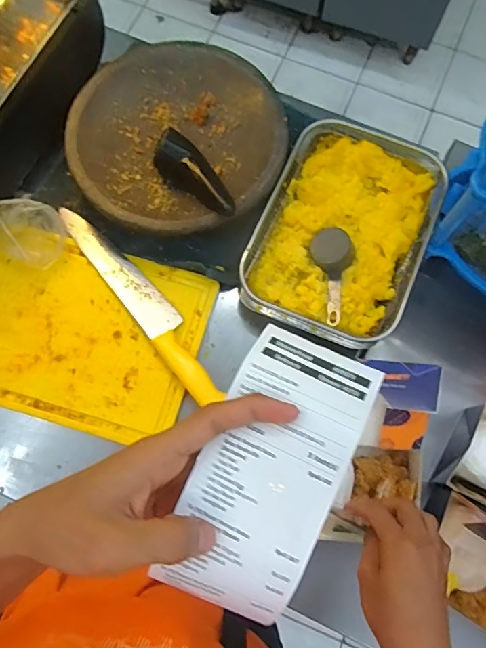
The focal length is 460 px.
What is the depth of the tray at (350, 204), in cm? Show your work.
Opposite edges: (378, 133), (305, 332)
Physical span ≈ 29.1 cm
Span in pixels = √((378 - 305)² + (332 - 133)²) = 212 px
Depth = focal length × physical span / span in pixels = 460 × 29.1 / 212 = 63.1 cm
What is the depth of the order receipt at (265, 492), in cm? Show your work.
Opposite edges: (322, 347), (213, 603)
Physical span ≈ 16.0 cm
Span in pixels = √((322 - 213)² + (603 - 347)²) = 278 px
Depth = focal length × physical span / span in pixels = 460 × 16.0 / 278 = 26.5 cm
